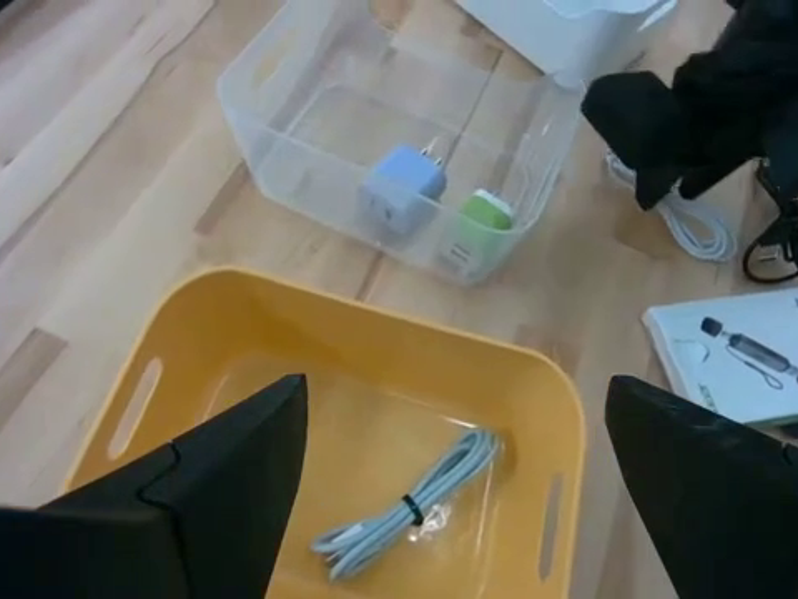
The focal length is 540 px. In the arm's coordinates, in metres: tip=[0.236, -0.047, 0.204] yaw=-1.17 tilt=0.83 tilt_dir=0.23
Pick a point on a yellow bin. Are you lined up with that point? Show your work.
Yellow bin: at (413, 381)
Going straight down, the gripper lands at: (358, 510)
Offset right in the image ~ 0.027 m
Offset up in the image ~ 0.068 m
Image right, in the arm's axes = (cos(yaw), sin(yaw)) = (cos(-1.17), sin(-1.17)) = (0.390, -0.921)
Image up, in the arm's axes = (-sin(yaw), cos(yaw)) = (0.921, 0.390)
Move = offset right * image right + offset up * image up = 0.027 * (0.390, -0.921) + 0.068 * (0.921, 0.390) = (0.073, 0.002) m
New position = tip + move = (0.236, -0.047) + (0.073, 0.002) = (0.309, -0.045) m
Length of the move = sqrt(0.073**2 + 0.002**2) = 0.073 m
Lined up (within 0.02 m)? 0.073 >= 0.02, so no
